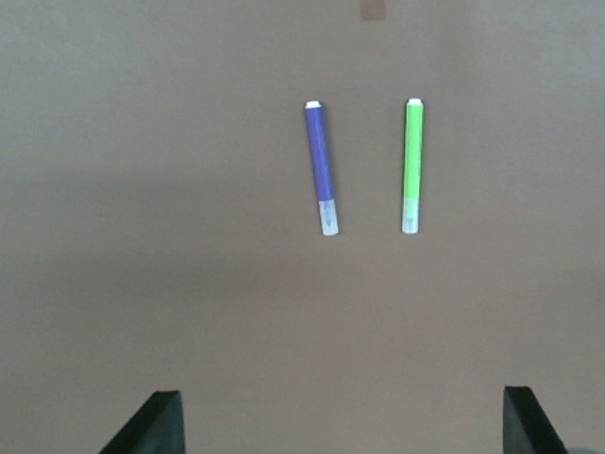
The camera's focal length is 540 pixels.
If the robot pushed the purple-blue pen near (x=315, y=118) sideways toward the green pen near (x=414, y=105), would it push to the right or left, as seen by the camera?
[1] right [2] left
Answer:
[1] right
With zero at the image's left edge, would a horizontal ruler reading at the purple-blue pen near (x=315, y=118) exceed one at the green pen near (x=414, y=105)?
[1] no [2] yes
Answer:
[1] no
